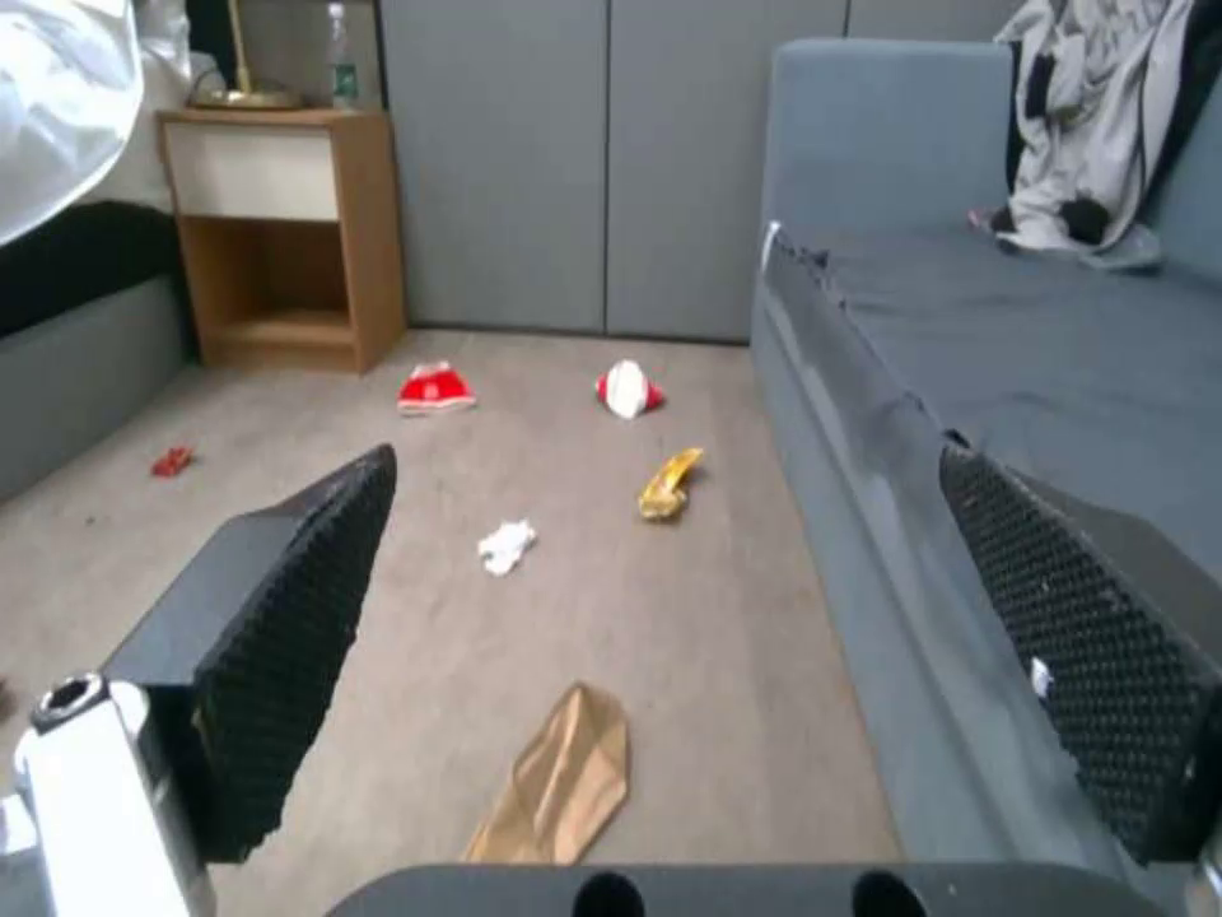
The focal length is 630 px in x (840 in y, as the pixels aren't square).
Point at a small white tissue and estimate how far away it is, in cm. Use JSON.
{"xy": [503, 549], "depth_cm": 93.2}
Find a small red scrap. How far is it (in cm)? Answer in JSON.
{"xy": [176, 460], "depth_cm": 110.9}
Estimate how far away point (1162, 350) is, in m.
0.66
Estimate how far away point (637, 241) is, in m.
1.67
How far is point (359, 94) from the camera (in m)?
1.55
